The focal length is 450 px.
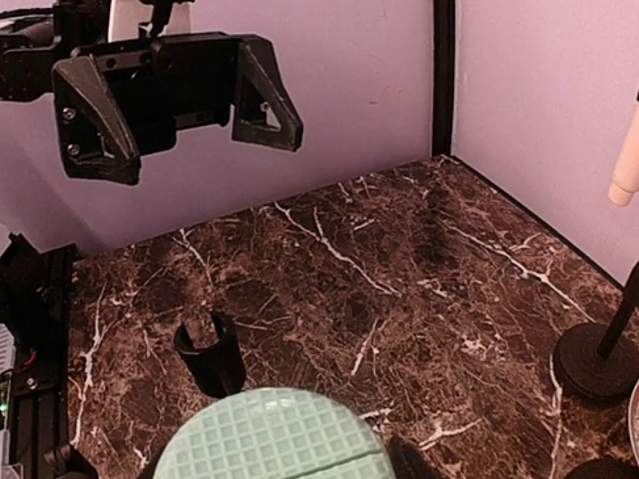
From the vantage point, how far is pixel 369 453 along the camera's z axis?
0.076 meters

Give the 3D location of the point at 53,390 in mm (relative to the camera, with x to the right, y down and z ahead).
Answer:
(-314, 182, 449)

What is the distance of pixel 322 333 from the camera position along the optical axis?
20.30 inches

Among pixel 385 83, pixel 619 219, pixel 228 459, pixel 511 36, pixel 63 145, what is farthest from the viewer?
pixel 385 83

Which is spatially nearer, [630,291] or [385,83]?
[630,291]

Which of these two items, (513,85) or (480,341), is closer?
(480,341)

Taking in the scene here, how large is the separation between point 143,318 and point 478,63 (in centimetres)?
66.9

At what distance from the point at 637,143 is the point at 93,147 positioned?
0.399m

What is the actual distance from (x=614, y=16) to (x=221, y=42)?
49.0 centimetres

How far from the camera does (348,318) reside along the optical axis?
1.745 feet

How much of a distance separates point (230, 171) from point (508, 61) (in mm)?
496

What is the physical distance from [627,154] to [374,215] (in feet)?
1.365

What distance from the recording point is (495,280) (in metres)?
0.562

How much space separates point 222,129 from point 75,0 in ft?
1.440

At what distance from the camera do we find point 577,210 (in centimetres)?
60.1

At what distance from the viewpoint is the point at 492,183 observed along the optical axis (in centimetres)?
76.6

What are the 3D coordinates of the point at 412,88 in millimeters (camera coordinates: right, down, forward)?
(177, -281, 800)

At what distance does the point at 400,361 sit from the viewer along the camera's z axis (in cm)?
47.5

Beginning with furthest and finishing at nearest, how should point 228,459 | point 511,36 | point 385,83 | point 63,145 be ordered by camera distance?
point 385,83 → point 511,36 → point 63,145 → point 228,459

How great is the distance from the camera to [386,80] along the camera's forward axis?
0.769 metres

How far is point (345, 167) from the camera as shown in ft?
2.736

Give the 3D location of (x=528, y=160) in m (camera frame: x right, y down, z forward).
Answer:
(0.342, -0.127, 0.676)
